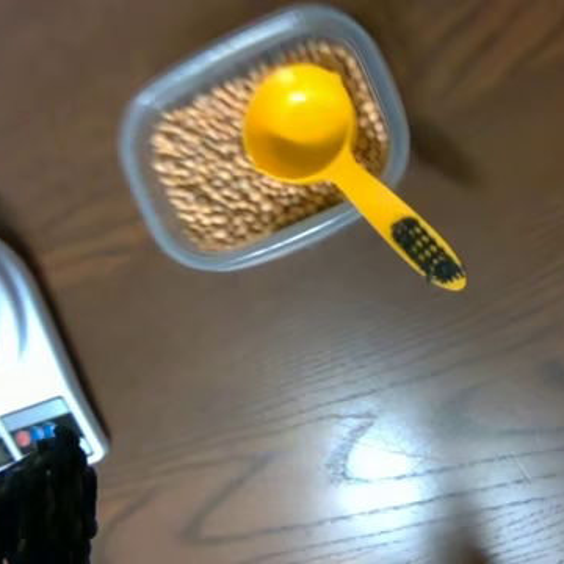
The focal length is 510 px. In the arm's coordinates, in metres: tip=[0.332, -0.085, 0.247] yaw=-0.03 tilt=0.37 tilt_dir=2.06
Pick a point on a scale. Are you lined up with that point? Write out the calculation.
Scale: at (19, 398)
Where the gripper would land: (399, 289)
Gap right in the picture ≈ -0.294 m
Gap up in the picture ≈ -0.096 m
Picture right, in the arm's axes = (cos(yaw), sin(yaw)) = (cos(-0.03), sin(-0.03)) = (1.000, -0.030)
Picture up, in the arm's axes = (-sin(yaw), cos(yaw)) = (0.030, 1.000)
Move = gap right × picture right + gap up × picture up = -0.294 × (1.000, -0.030) + (-0.096) × (0.030, 1.000) = (-0.297, -0.087) m
New position = tip + move = (0.332, -0.085) + (-0.297, -0.087) = (0.035, -0.172) m
Distance to move = √((-0.297)² + (-0.087)²) = 0.309 m
Lined up (within 0.02 m)? 0.309 ≥ 0.02, so no
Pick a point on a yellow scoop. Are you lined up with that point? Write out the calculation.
Yellow scoop: at (301, 110)
Where the gripper would land: (399, 289)
Gap right in the picture ≈ -0.055 m
Gap up in the picture ≈ 0.109 m
Picture right, in the arm's axes = (cos(yaw), sin(yaw)) = (cos(-0.03), sin(-0.03)) = (1.000, -0.030)
Picture up, in the arm's axes = (-sin(yaw), cos(yaw)) = (0.030, 1.000)
Move = gap right × picture right + gap up × picture up = -0.055 × (1.000, -0.030) + 0.109 × (0.030, 1.000) = (-0.052, 0.111) m
New position = tip + move = (0.332, -0.085) + (-0.052, 0.111) = (0.280, 0.026) m
Distance to move = √((-0.052)² + 0.111²) = 0.123 m
Lined up (within 0.02 m)? 0.123 ≥ 0.02, so no
